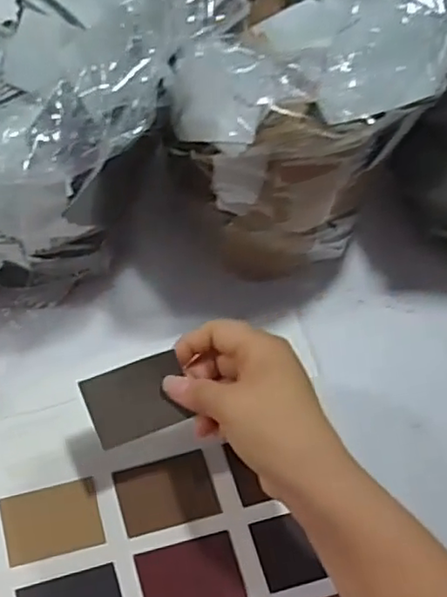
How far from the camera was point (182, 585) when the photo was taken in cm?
39.3

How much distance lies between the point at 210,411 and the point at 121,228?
0.181 meters

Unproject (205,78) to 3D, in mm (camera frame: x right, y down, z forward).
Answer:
(-14, -128, 397)

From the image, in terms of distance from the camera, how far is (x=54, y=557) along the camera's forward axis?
392mm

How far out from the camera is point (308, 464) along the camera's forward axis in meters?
0.328

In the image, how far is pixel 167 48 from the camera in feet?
1.313

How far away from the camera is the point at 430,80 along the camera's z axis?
40.4 cm

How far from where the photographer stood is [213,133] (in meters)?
0.407

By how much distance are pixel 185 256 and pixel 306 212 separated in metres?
0.109

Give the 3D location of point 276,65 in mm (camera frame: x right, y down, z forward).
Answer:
(25, -121, 364)

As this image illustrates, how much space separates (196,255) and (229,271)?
0.030 m

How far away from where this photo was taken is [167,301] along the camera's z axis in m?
0.506

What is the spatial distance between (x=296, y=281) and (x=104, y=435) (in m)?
0.202

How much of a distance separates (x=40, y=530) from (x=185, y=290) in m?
0.219

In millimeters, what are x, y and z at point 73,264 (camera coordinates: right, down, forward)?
(-111, -23, 450)

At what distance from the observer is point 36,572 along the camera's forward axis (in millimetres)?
384

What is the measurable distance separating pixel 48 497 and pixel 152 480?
7.5 centimetres

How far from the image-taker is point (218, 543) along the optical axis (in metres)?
0.411
